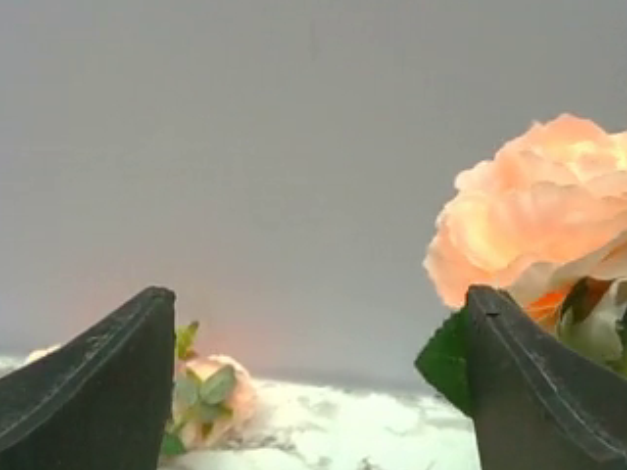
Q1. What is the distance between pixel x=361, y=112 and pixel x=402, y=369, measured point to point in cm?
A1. About 25.1cm

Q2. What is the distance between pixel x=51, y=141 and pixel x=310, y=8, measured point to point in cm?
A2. About 26.6cm

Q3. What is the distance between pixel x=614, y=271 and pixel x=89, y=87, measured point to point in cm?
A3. About 51.9cm

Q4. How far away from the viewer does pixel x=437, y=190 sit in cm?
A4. About 58.9cm

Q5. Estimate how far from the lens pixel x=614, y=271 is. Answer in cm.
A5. About 18.5cm

